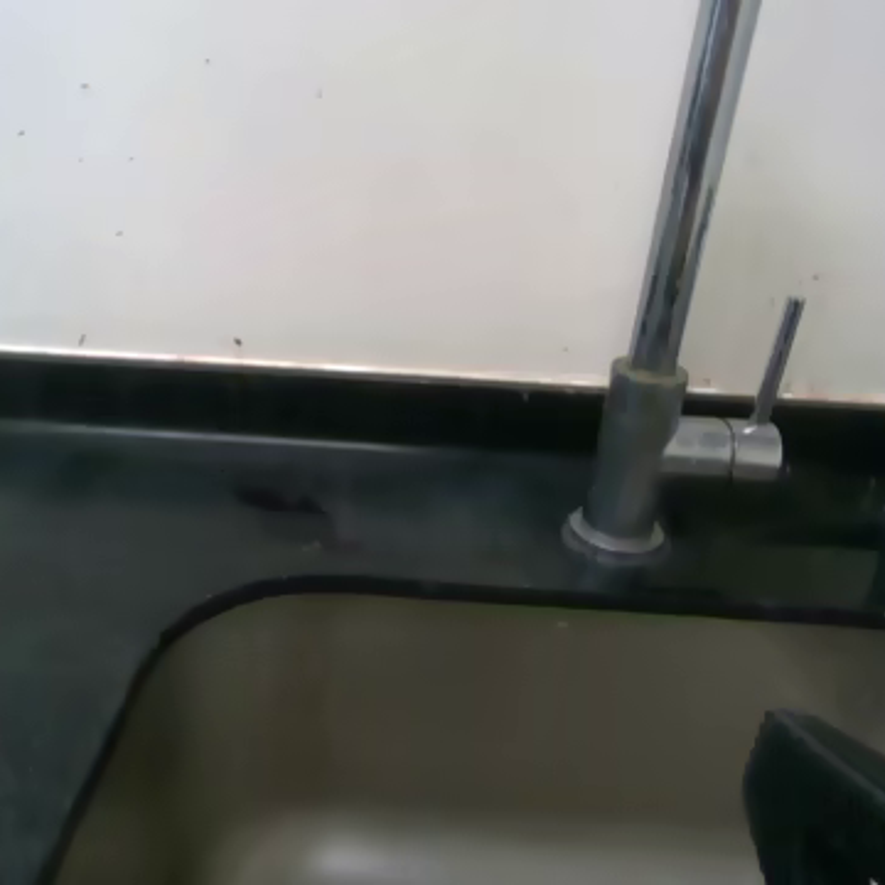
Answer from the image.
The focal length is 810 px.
(1) Gripper needs to go left or right to reach the tap seen at (x=672, y=293)?
Solution: Right.
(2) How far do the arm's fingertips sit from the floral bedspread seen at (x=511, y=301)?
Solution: Floral bedspread not found.
